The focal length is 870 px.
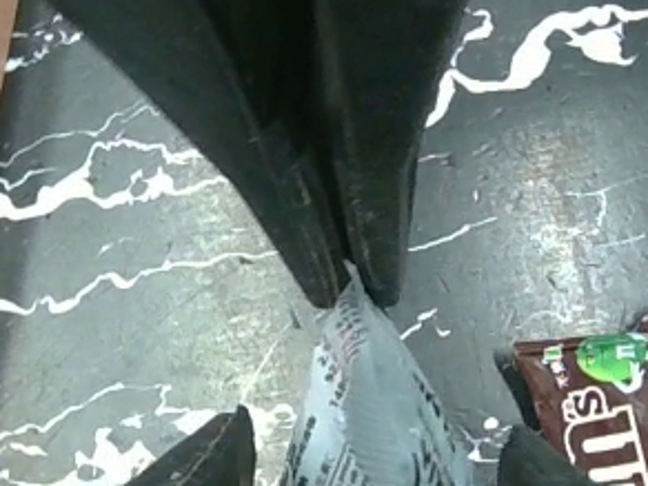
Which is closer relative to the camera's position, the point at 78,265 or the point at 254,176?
the point at 254,176

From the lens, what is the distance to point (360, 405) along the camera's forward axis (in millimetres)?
123

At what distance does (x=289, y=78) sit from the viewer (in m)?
0.11

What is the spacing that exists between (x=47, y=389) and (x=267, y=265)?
0.284 ft

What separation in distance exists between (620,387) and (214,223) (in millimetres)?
148

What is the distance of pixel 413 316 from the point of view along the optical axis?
0.980 ft

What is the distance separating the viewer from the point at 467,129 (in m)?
0.31

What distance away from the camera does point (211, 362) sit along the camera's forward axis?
0.984 feet

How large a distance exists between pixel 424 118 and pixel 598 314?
0.681 feet

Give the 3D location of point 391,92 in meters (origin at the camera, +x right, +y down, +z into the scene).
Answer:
(0.008, -0.017, 0.101)

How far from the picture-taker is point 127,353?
30.2cm

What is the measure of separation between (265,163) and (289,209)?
12 millimetres

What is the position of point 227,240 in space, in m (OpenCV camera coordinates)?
(-0.033, 0.000, 0.309)

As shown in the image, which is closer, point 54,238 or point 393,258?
point 393,258

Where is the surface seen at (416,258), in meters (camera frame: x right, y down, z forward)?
(0.032, 0.006, 0.303)

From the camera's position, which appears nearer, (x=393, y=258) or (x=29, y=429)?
(x=393, y=258)

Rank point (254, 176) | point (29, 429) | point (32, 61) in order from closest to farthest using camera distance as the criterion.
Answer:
point (254, 176) < point (29, 429) < point (32, 61)

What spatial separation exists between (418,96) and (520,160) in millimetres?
214

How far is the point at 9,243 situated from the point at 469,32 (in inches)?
7.03

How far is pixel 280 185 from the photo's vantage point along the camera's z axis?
4.67 inches

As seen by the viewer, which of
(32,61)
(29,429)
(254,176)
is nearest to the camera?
(254,176)

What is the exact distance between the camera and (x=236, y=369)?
0.30 meters

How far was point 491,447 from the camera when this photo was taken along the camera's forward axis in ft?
0.94
